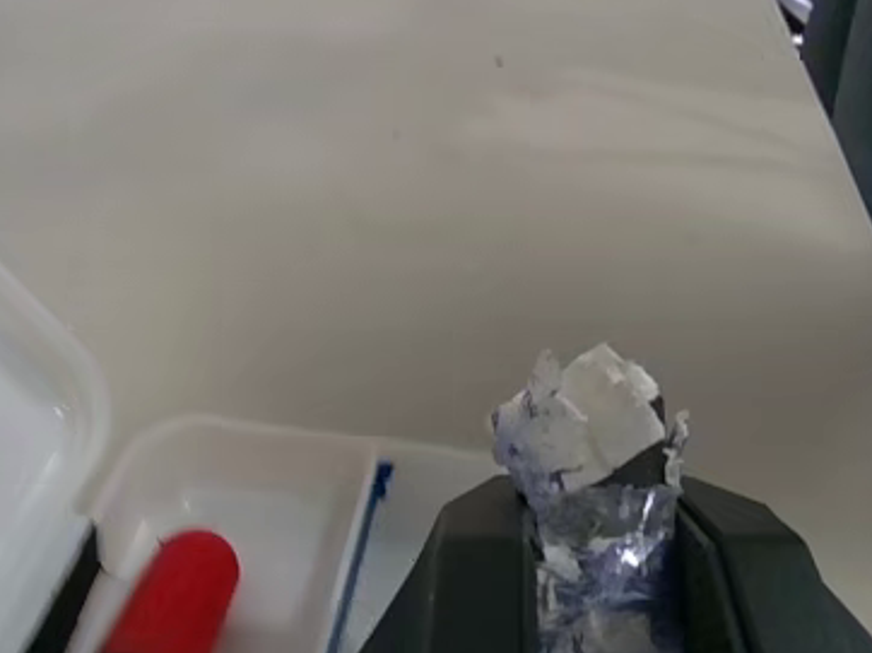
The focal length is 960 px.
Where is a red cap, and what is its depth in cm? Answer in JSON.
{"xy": [169, 625], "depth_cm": 17.4}
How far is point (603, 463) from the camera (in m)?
0.08
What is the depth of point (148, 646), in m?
0.17
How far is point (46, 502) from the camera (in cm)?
17.9
